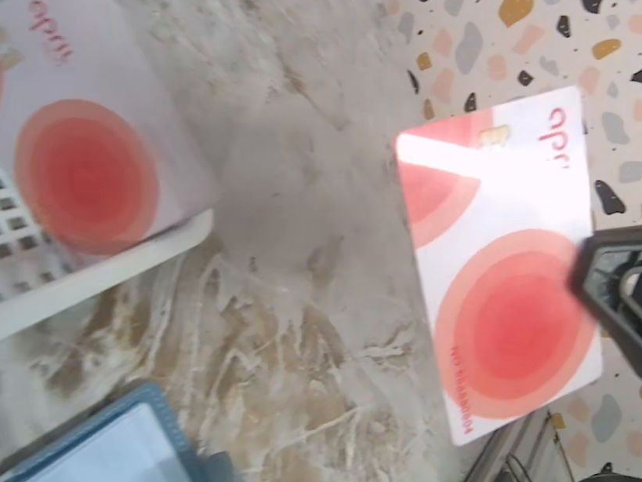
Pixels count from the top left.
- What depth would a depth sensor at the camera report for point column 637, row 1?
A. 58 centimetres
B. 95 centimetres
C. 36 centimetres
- A
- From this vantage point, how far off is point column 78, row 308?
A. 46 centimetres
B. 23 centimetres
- B
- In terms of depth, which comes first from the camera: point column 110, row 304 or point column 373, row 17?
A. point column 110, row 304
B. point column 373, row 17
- A
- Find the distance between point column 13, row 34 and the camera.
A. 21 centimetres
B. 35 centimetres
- A
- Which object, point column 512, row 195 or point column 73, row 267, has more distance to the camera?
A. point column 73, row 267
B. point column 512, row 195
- A
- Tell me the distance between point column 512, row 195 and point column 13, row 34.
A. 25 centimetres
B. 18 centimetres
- B
